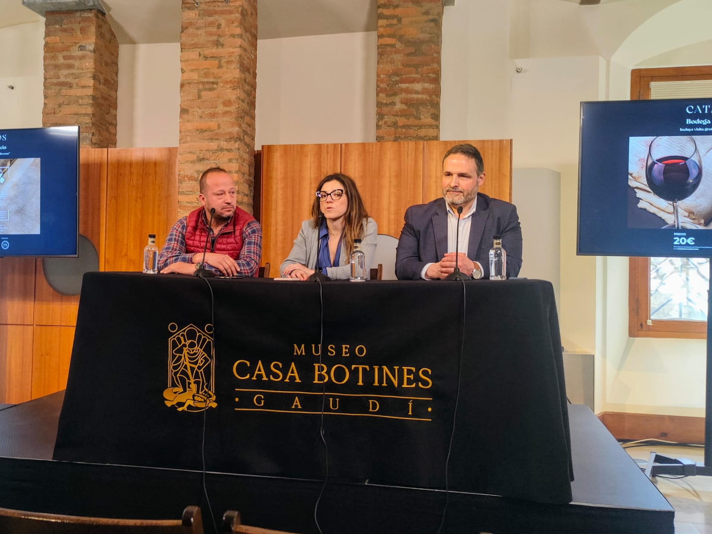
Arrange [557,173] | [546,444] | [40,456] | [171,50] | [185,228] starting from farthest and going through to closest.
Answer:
[171,50] → [557,173] → [185,228] → [40,456] → [546,444]

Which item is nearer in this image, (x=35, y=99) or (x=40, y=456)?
(x=40, y=456)

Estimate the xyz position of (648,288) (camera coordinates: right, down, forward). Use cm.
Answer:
(244, 18, 491)

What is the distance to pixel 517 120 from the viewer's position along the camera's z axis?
483cm

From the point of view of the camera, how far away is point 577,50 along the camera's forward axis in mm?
4792

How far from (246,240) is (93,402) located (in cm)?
112

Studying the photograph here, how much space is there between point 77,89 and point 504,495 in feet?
16.5

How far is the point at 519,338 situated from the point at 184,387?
1.06 metres

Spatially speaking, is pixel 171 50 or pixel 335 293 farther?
pixel 171 50

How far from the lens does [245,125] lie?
184 inches

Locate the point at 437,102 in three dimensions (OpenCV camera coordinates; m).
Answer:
(0.64, -1.30, 4.52)

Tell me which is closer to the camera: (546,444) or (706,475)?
(546,444)

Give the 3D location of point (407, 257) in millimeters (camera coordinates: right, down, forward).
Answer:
(227, -42, 2551)

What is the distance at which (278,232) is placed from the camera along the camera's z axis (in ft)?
14.2

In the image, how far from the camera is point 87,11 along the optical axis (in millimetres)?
4991

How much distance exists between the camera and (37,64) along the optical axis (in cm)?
545

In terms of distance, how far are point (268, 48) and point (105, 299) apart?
4.26 metres

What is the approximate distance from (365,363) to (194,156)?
3252mm

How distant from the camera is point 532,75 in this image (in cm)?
482

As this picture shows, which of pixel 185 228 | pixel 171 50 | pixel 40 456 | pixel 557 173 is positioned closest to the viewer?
pixel 40 456

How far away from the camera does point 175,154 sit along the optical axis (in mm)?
4461

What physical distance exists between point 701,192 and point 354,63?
10.8ft

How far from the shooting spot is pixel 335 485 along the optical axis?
1.75 metres
